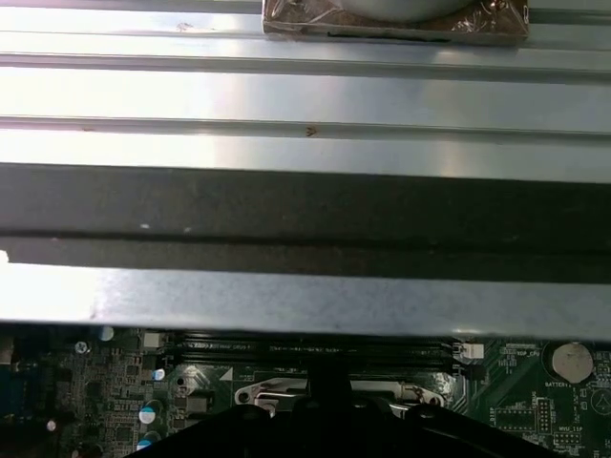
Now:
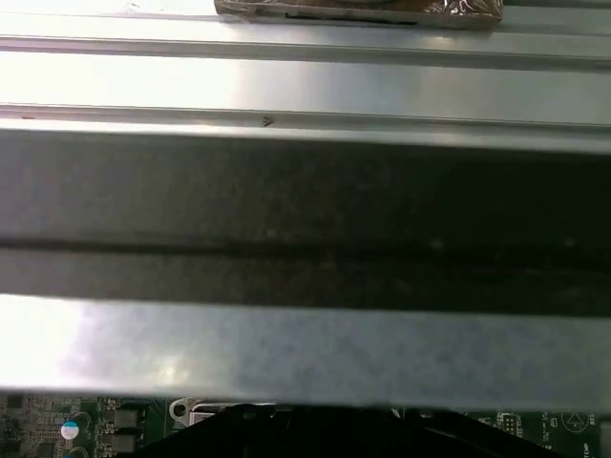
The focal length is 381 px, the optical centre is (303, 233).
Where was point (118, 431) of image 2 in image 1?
[189, 417]
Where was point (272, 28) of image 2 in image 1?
[315, 45]
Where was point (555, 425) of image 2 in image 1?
[585, 408]
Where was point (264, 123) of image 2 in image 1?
[308, 133]
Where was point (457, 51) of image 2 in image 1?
[486, 65]
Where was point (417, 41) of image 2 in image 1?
[450, 57]
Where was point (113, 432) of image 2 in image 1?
[183, 418]
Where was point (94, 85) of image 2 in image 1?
[150, 99]
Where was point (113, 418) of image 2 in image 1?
[184, 405]
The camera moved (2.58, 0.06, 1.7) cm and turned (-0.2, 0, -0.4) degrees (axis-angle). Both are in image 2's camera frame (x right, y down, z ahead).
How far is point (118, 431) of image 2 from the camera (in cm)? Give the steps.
In image 1: (189, 417)
Lens distortion: small
Without the rotation = (189, 417) rotated by (0.2, 0, 0.4) degrees = (188, 415)
Disparity in x = 188 − 118 = 70 px
Pixels from centre = 188 − 303 = -115 px
Depth = (focal length × move right − pixels from centre × move ahead) ÷ disparity = (381 × 2.58 − (-115) × 1.7) ÷ 70 = (982.98 − (-195.5)) ÷ 70 = 1178.48 ÷ 70 = 16.8 cm
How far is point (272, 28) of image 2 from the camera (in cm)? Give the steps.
In image 1: (315, 45)
Lens distortion: small
Without the rotation = (315, 45) rotated by (0.2, 0, 0.4) degrees = (316, 43)
Disparity in x = 316 − 272 = 44 px
Pixels from centre = 316 − 303 = 13 px
Depth = (focal length × move right − pixels from centre × move ahead) ÷ disparity = (381 × 2.58 − 13 × 1.7) ÷ 44 = (982.98 − 22.1) ÷ 44 = 960.88 ÷ 44 = 21.8 cm
